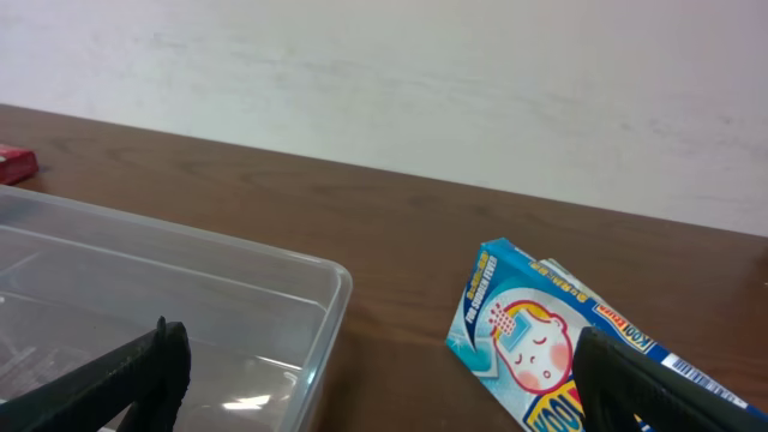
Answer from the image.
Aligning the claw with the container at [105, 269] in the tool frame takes 204 mm left and 84 mm down.
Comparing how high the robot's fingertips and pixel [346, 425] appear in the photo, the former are higher.
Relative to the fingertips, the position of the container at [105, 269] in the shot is higher.
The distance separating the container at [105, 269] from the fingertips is 278 mm.
